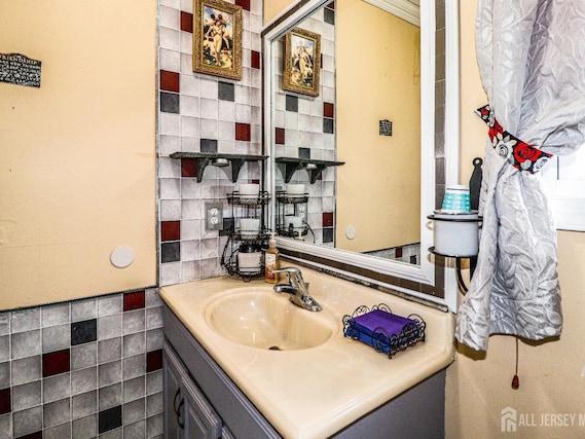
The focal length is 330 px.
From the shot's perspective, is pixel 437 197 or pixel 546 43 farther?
pixel 437 197

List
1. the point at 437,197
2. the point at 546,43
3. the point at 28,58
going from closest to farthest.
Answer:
the point at 546,43 < the point at 437,197 < the point at 28,58

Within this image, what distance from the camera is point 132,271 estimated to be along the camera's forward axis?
1.34 m

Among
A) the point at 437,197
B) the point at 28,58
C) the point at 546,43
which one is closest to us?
the point at 546,43

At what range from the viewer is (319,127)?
1428 mm

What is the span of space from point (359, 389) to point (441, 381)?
0.33 m

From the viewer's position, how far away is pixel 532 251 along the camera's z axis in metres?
0.66

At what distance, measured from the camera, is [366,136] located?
1.23 meters

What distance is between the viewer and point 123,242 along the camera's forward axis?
131 centimetres

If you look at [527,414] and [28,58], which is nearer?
[527,414]

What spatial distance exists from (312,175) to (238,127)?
44 cm

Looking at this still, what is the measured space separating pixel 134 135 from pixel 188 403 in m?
1.03

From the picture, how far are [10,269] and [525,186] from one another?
1527 millimetres

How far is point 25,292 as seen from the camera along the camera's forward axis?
1131 mm

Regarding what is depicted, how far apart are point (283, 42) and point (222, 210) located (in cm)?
84

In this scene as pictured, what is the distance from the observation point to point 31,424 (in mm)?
1146

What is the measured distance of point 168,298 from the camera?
128 cm

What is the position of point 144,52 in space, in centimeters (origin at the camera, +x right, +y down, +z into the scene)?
(-61, -68, 133)

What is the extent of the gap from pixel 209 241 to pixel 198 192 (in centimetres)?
23

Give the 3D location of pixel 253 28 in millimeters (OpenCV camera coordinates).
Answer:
(-194, -945, 1621)

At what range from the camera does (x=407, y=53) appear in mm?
1014

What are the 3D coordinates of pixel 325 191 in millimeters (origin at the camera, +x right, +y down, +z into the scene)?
(139, -119, 1412)

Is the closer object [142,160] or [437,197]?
[437,197]
